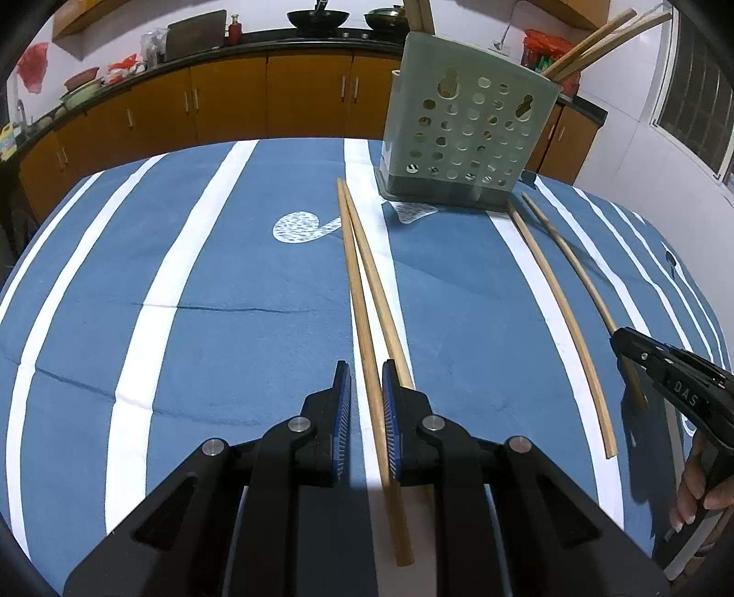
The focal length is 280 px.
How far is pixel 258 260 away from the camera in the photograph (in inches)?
6.78

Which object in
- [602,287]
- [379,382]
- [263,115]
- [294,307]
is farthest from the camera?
[263,115]

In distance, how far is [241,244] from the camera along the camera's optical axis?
17.9 cm

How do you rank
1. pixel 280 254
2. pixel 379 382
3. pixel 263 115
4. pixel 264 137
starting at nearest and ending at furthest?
pixel 379 382, pixel 280 254, pixel 263 115, pixel 264 137

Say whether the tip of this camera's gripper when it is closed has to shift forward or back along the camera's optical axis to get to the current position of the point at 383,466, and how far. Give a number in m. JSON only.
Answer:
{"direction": "back", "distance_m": 0.024}

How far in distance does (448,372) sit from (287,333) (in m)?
0.09

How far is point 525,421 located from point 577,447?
0.145 ft

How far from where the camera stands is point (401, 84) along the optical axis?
0.16 m

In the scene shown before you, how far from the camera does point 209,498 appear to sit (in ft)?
0.14

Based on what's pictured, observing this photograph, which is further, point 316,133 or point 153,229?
point 316,133

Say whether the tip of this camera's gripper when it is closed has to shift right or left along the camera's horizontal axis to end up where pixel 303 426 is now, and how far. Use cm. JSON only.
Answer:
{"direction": "left", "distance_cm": 1.7}

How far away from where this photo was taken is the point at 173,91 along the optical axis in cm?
84.0

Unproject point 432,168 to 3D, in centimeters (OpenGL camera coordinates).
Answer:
(5.6, 10.7, -21.3)

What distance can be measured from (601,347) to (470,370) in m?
0.13

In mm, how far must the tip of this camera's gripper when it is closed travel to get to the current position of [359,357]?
11

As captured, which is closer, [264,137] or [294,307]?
[294,307]

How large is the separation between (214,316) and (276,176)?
0.521ft

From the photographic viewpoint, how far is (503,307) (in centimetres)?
17.2

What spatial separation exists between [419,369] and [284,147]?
0.28 meters

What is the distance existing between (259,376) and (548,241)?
274 millimetres

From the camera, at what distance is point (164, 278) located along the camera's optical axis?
15.3 centimetres

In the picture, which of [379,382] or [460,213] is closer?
[379,382]

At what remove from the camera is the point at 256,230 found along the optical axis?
0.622 ft

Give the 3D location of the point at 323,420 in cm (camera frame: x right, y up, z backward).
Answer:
(-1.3, -3.6, -7.7)

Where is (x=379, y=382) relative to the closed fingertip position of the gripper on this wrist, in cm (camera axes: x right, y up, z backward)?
(0.7, -0.6, -0.2)

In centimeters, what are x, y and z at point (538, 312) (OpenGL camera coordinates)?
(12.2, -1.0, -17.3)

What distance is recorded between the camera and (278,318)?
148 millimetres
